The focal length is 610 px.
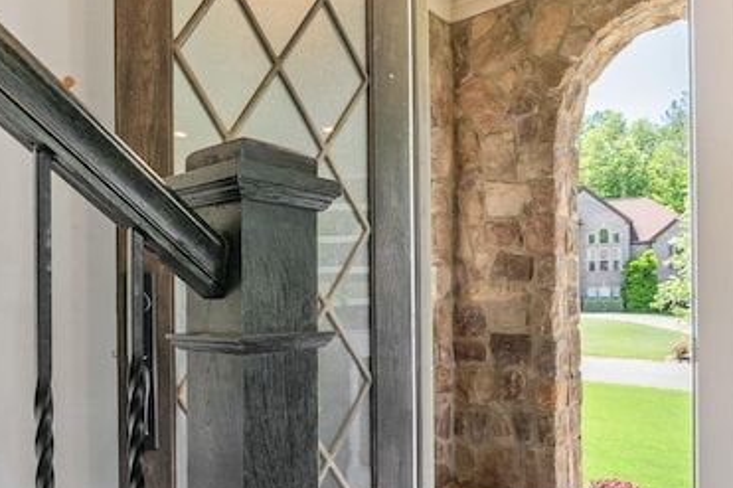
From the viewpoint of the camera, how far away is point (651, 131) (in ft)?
10.9

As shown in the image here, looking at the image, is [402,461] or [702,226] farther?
[402,461]

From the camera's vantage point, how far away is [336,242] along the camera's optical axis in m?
2.08

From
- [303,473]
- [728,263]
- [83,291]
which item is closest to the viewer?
[303,473]

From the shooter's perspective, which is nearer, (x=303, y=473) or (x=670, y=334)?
(x=303, y=473)

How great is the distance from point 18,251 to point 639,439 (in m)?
3.34

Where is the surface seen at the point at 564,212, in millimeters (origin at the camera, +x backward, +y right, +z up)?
(-3413, 1113, 169)

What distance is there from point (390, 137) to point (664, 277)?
2.11 metres

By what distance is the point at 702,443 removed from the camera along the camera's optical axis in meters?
1.47

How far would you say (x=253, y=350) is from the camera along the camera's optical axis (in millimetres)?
706

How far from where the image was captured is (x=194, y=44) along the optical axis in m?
1.91

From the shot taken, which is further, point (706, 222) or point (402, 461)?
point (402, 461)

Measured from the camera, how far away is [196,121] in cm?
190

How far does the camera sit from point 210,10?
1942 mm

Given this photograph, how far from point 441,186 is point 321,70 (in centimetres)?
164

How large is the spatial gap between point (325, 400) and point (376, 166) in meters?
0.81

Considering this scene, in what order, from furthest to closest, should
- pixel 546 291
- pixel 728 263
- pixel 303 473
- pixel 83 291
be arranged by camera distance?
1. pixel 546 291
2. pixel 83 291
3. pixel 728 263
4. pixel 303 473

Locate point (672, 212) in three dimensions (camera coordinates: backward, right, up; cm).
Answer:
(-330, 168, 17)

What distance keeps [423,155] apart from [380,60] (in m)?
0.39

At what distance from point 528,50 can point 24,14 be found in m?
2.49

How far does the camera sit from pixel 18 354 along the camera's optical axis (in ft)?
5.48

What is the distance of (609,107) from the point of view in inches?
136

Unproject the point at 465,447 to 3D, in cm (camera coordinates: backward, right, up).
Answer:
(-353, 59, -122)
